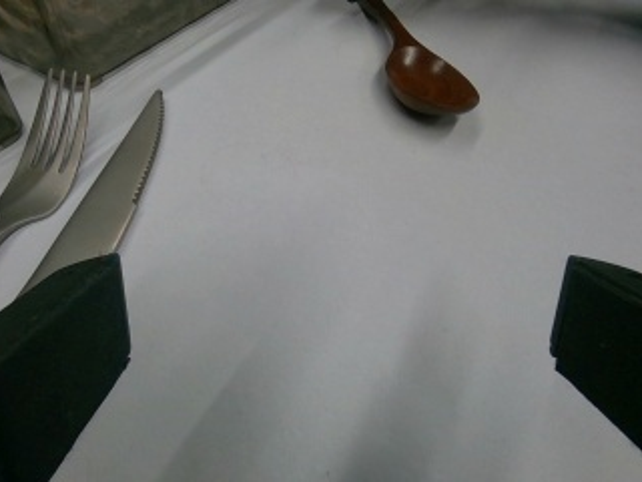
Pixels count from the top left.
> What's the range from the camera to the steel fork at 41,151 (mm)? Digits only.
174
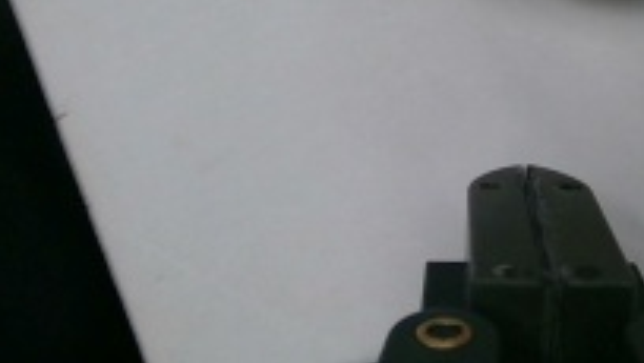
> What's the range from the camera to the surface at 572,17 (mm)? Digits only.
137
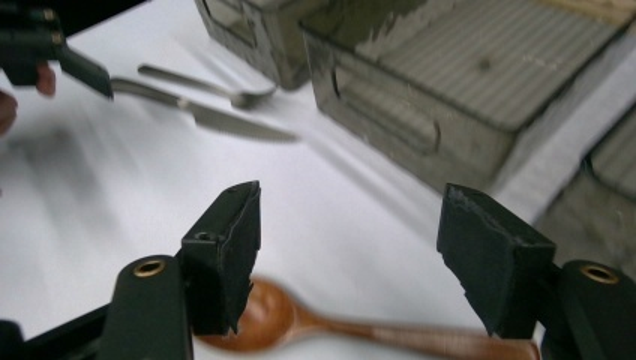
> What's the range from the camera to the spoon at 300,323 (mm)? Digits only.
169
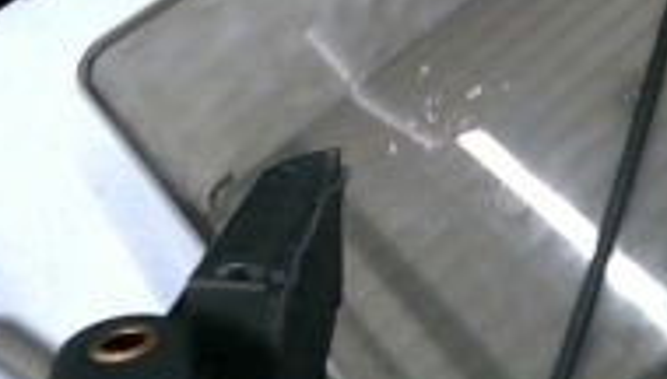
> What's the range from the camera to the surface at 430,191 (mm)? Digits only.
245
